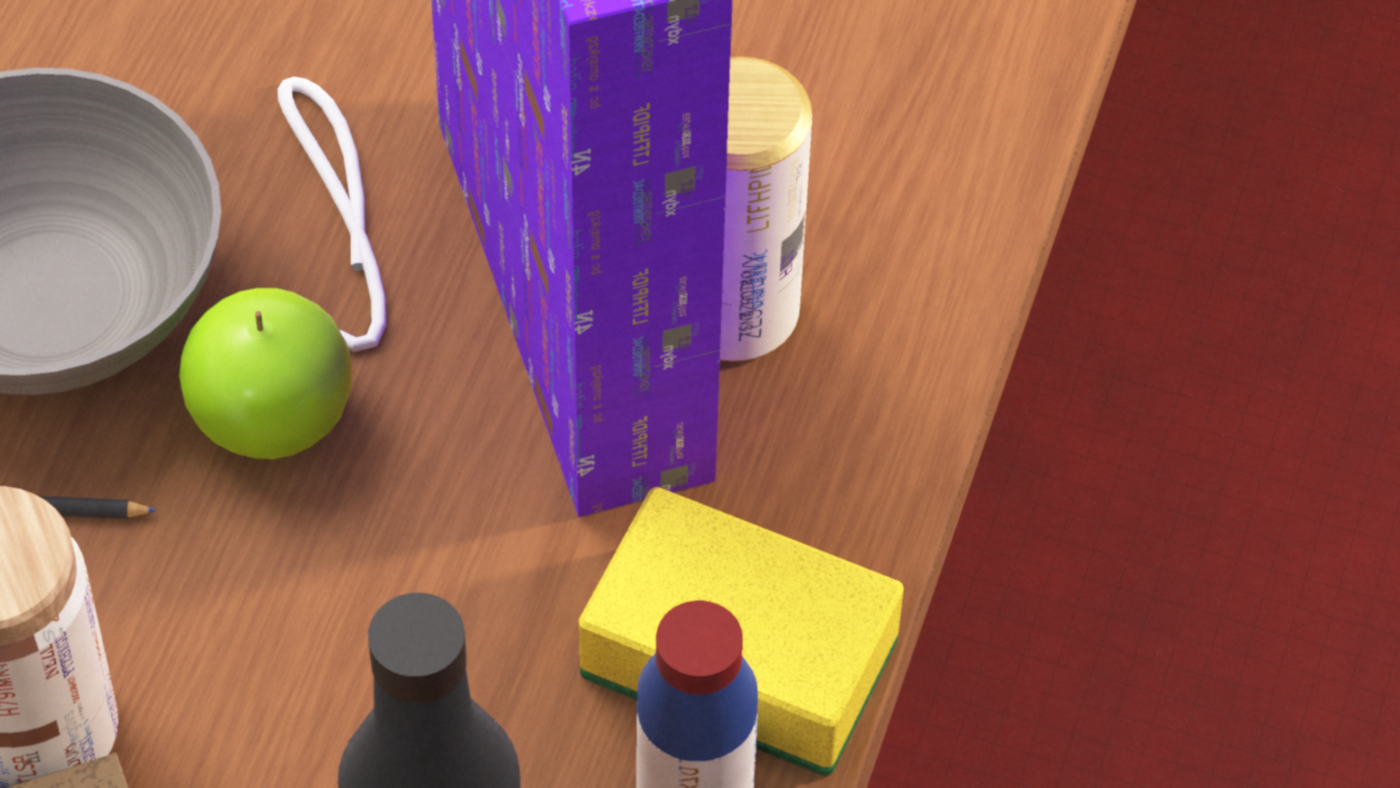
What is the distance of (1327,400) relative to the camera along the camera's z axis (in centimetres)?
237.6

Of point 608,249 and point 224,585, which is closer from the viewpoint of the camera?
point 608,249

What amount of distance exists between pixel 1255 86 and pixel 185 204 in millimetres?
1119

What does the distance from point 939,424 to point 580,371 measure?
0.581ft

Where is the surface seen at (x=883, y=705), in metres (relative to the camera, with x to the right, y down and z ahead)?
(0.069, 0.117, 1.463)

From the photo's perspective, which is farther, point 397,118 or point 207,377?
point 397,118

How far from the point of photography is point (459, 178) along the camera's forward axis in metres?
1.590

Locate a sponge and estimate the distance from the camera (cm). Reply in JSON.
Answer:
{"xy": [780, 606], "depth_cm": 143.7}

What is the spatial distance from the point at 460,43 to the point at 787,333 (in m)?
0.175

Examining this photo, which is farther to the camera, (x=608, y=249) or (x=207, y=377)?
(x=207, y=377)

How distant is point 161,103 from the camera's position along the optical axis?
1.544m

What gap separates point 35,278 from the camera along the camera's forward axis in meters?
1.559

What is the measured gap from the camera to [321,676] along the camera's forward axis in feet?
4.806

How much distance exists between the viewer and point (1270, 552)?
91.13 inches

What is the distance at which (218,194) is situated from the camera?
1519 mm

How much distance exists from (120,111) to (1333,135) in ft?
3.701

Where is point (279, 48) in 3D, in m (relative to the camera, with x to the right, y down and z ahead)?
(-0.176, -0.144, 1.631)

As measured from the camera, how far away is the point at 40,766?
1.408m
